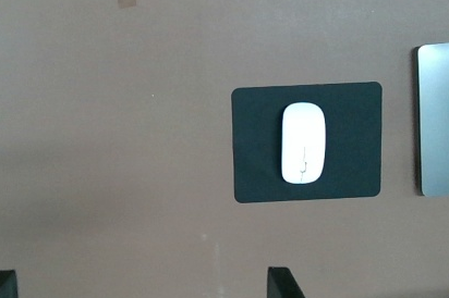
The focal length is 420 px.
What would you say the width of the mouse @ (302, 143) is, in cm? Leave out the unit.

6.0

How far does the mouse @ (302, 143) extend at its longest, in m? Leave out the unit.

0.111

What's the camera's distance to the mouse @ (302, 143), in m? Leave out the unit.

0.569

